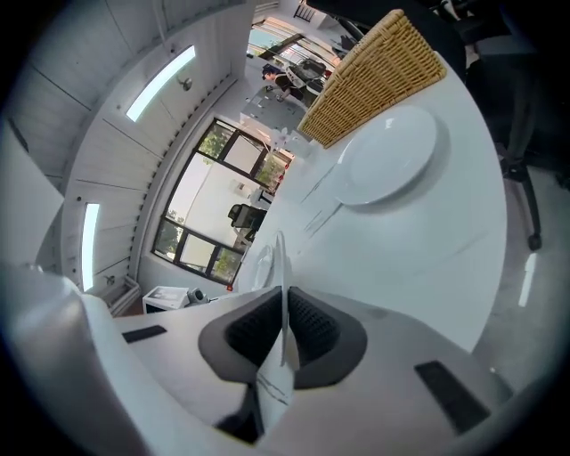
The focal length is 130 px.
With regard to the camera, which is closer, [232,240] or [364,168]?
[364,168]

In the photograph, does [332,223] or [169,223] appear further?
[169,223]

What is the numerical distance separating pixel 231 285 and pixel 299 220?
3497 mm

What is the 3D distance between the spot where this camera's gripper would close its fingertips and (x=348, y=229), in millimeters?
100

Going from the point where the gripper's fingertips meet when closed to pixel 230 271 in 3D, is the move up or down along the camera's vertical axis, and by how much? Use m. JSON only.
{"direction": "down", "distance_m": 1.155}

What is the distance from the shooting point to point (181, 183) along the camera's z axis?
2616mm

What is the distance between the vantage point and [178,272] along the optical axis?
257.1 cm

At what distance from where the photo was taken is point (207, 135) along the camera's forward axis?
2.684 meters

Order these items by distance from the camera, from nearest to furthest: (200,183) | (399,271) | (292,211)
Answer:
(399,271), (292,211), (200,183)

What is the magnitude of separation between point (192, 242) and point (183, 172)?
1695mm

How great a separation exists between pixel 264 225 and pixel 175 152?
3.189 m

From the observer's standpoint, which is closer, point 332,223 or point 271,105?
point 332,223

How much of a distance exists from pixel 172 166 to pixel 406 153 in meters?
3.663

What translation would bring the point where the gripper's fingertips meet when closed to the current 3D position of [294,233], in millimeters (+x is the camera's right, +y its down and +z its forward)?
(20, -32, 175)

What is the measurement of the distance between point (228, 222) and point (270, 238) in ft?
9.685

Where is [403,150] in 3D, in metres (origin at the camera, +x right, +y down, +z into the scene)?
(0.125, -0.078, 0.108)

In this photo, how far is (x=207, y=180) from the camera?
2811mm

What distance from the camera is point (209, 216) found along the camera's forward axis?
290.1 cm

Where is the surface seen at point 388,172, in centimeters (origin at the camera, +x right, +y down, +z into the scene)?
(10.8, -5.5, 12.0)

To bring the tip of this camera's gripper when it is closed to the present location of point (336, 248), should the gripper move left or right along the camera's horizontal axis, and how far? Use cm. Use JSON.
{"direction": "right", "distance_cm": 6.4}

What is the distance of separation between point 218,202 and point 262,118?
210.3 centimetres

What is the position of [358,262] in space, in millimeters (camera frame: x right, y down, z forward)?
(68, 37, 119)

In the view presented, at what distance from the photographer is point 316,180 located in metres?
0.297

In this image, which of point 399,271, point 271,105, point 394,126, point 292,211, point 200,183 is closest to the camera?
point 399,271

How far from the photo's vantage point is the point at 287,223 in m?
0.349

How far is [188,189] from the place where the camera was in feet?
8.812

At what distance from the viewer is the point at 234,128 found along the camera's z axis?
2.875 metres
